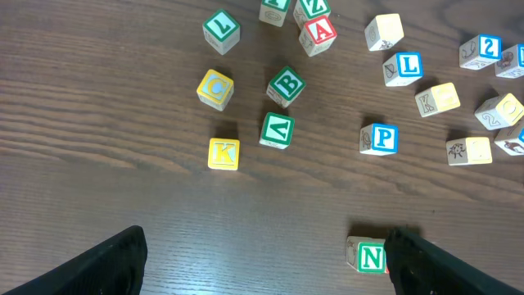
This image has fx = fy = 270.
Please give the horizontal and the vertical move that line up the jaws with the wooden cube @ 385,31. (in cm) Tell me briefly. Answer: Shift 14.1 centimeters to the right and 5.8 centimeters up.
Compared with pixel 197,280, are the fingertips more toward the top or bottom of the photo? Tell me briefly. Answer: The fingertips are nearer the top of the photo than pixel 197,280.
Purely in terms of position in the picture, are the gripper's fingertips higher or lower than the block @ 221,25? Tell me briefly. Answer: The gripper's fingertips are lower in the picture.
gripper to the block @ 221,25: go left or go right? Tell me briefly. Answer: Left, judging by the image.
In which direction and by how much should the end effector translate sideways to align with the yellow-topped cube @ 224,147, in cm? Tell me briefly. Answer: 3.9 centimeters to the left, roughly.
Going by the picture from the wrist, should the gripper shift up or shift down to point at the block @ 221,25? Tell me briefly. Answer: Nudge it up.
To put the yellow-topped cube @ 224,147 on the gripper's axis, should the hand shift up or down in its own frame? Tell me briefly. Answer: It's down.
